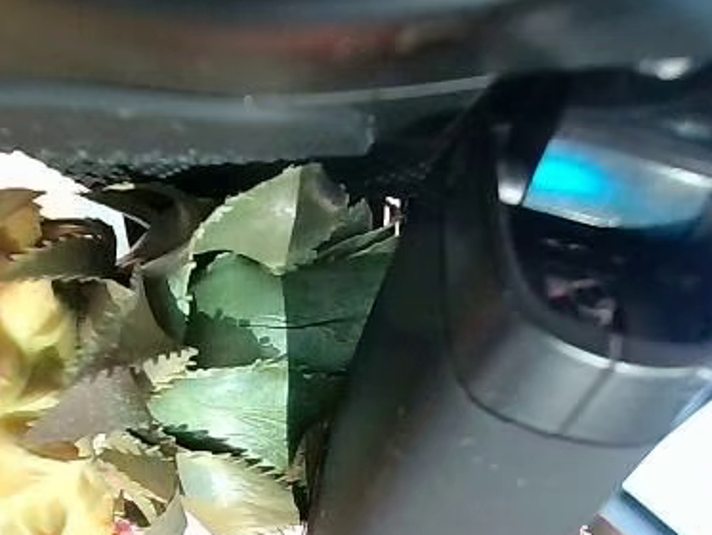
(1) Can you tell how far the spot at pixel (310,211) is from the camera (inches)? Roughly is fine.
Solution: It's 3 in away.
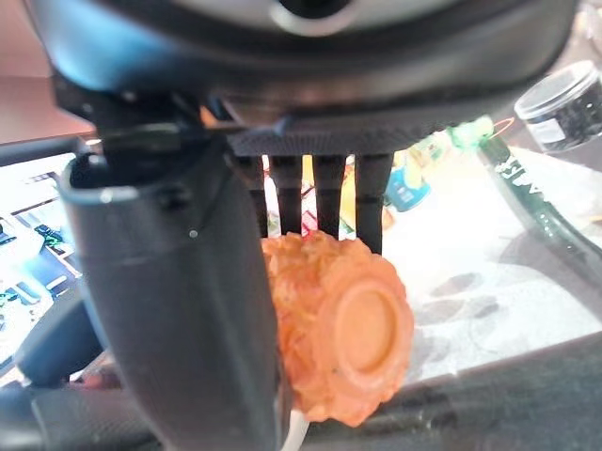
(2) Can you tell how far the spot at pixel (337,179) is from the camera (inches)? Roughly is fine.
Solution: It's 6 in away.
